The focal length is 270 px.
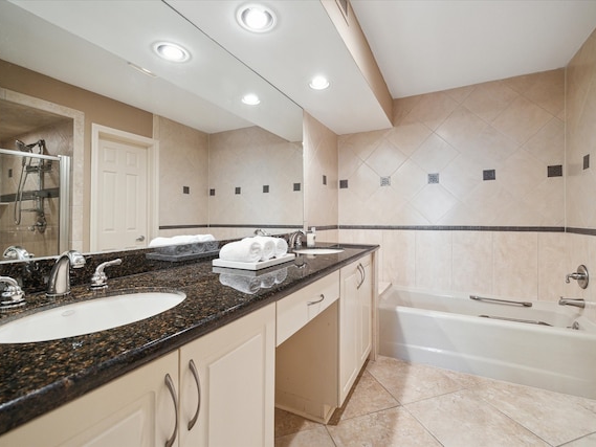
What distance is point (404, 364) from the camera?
205 cm

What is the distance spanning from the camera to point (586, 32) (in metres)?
1.78

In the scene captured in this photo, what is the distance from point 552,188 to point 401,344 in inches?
68.6

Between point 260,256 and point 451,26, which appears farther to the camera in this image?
point 451,26

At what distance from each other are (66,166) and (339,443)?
163 centimetres

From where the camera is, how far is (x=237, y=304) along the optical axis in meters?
0.74

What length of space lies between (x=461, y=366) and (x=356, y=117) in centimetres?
214

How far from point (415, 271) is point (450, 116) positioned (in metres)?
1.48

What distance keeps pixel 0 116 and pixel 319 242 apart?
2.08m

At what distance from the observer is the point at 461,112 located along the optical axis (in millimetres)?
2462

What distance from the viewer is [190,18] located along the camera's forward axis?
123cm

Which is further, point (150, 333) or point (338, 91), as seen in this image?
point (338, 91)

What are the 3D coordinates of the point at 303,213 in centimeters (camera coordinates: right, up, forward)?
(5, 9, 223)

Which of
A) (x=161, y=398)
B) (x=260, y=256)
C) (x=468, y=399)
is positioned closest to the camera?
(x=161, y=398)

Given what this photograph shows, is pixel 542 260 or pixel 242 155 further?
pixel 542 260

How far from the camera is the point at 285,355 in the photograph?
1605mm

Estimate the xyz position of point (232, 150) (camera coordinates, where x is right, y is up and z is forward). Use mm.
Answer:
(-384, 429, 1614)

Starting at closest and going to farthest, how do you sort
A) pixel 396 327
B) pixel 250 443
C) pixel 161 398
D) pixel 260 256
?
pixel 161 398 < pixel 250 443 < pixel 260 256 < pixel 396 327

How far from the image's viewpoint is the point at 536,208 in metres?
2.22

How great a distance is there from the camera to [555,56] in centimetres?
201

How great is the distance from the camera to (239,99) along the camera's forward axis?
1668mm

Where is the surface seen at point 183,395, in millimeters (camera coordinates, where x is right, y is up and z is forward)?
(-246, -371, 598)

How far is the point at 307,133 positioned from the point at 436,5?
1.16 metres
